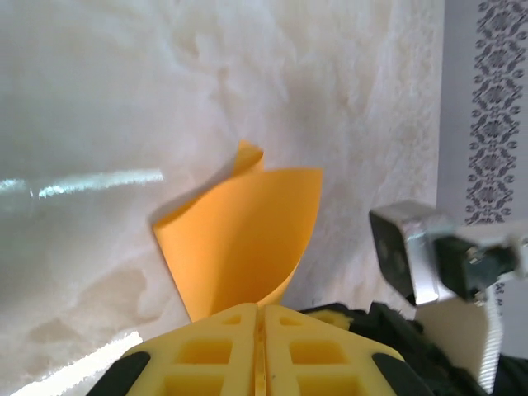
Prompt: gripper has to go right for the orange-yellow paper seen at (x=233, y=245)? (Y/N)
Response: N.

Prompt: Compute the depth of the orange-yellow paper in camera coordinates. (Unit: centimeters)
Response: 13.9 cm.

